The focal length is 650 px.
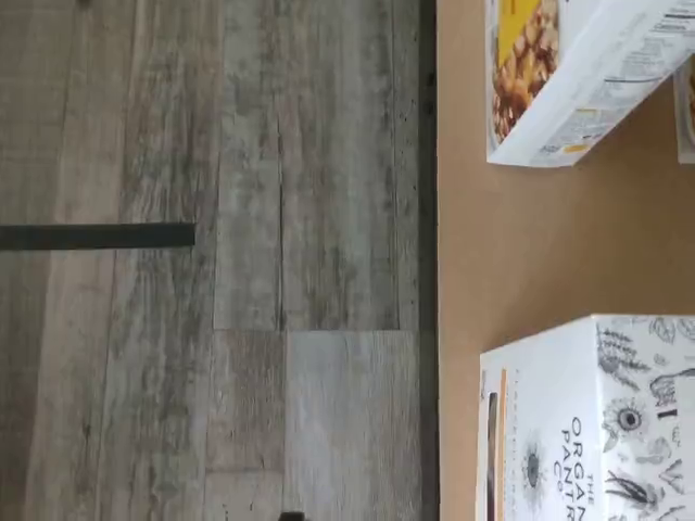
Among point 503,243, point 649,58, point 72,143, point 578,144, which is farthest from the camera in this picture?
point 72,143

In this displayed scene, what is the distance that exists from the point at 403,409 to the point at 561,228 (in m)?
0.166

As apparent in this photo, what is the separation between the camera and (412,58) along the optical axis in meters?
0.523

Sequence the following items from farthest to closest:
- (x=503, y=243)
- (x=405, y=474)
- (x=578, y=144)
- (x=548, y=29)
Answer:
(x=405, y=474)
(x=503, y=243)
(x=578, y=144)
(x=548, y=29)

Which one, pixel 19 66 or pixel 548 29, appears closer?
pixel 548 29

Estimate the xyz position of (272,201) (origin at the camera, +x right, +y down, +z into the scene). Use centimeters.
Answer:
(-6.4, -5.4, 49.2)

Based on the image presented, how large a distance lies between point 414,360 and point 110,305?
0.222 m

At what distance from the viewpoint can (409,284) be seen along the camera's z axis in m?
0.485

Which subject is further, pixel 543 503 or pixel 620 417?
pixel 543 503

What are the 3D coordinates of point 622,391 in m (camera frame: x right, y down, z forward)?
(0.089, 0.040, 0.220)

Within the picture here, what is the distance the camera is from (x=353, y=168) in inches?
19.75

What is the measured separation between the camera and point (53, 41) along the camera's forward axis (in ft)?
1.676

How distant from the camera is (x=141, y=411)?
456 millimetres

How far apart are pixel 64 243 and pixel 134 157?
8.1 cm

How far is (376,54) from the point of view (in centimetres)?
52.3

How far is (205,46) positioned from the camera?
516 mm

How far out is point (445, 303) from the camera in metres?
0.412

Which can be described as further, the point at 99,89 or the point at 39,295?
the point at 99,89

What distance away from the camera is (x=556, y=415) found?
25.7 centimetres

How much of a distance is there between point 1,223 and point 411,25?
0.346 m

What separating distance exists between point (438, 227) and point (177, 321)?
19.8 cm

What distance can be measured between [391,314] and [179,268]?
158 millimetres

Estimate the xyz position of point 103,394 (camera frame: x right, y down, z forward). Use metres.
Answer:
(-0.176, 0.085, 0.458)
